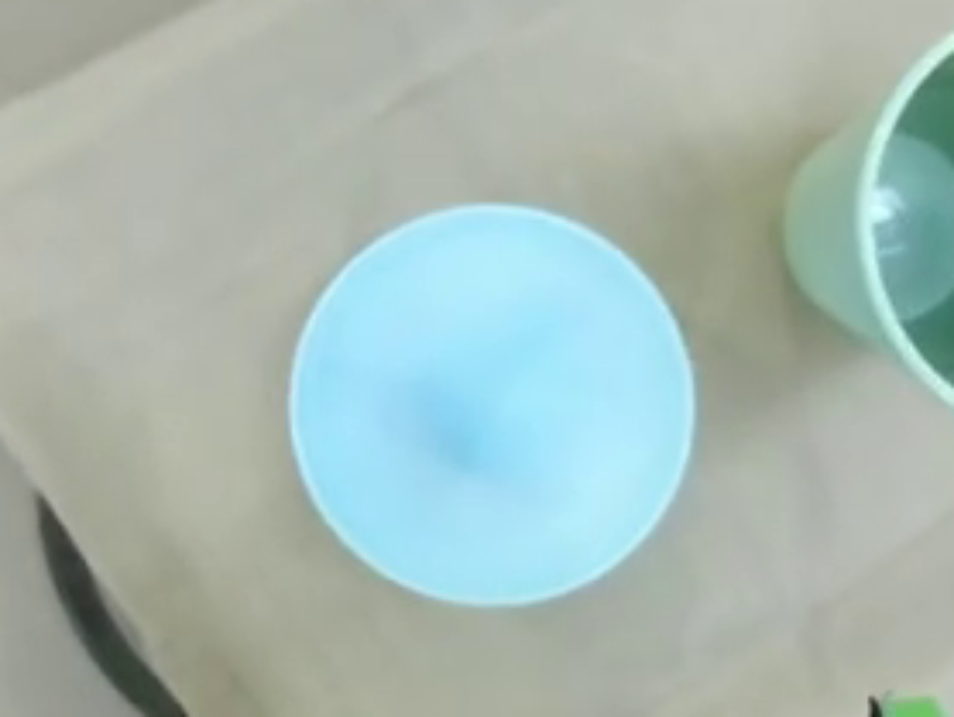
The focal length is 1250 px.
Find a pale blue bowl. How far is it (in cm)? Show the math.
Pixel: (492, 375)
Opposite edges: (289, 406), (694, 406)
Span in pixels = 694 − 289 = 405 px
Actual span ≈ 11.9 cm
Depth = focal length × actual span ÷ span in pixels = 1250 × 11.9 ÷ 405 = 36.7 cm
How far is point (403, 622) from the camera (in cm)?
39.2
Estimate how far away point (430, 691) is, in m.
0.40
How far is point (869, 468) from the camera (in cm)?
40.1
